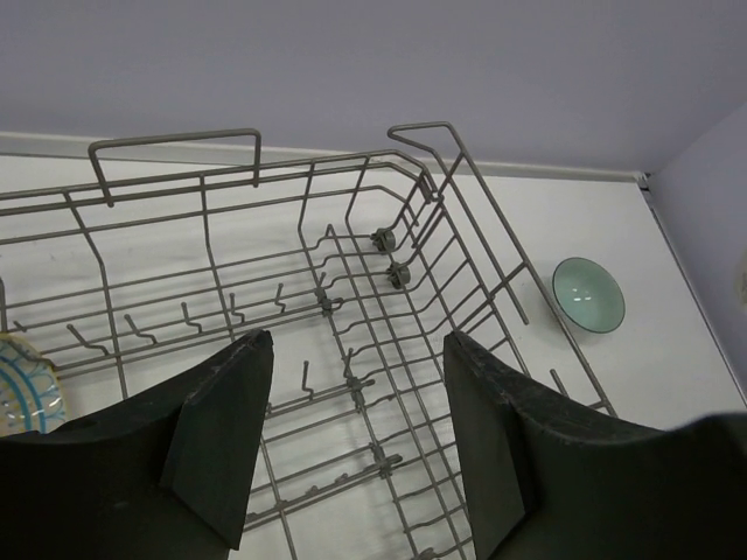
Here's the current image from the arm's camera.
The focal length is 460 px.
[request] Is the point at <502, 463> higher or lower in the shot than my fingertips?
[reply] Lower.
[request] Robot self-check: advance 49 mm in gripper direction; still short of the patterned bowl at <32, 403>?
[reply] Yep.
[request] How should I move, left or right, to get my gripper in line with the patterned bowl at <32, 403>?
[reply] Left.
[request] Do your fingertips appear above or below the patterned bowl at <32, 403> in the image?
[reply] Above.
